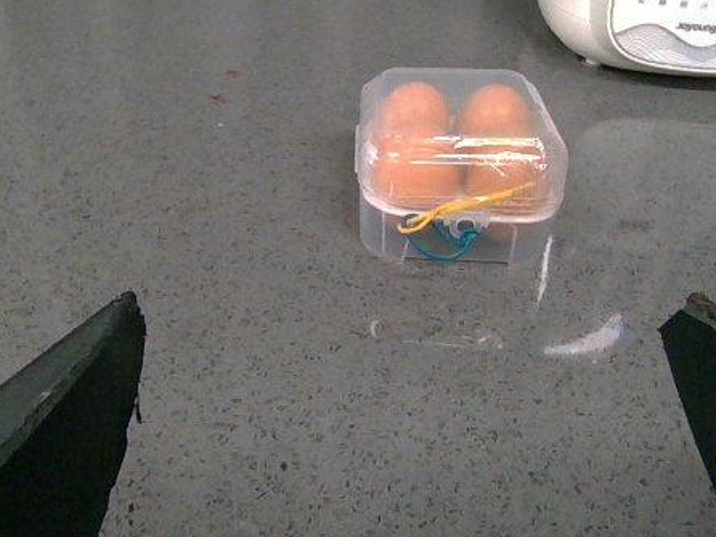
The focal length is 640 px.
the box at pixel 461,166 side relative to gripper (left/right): right
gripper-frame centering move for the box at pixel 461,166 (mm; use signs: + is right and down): 45, 75
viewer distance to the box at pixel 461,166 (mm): 301
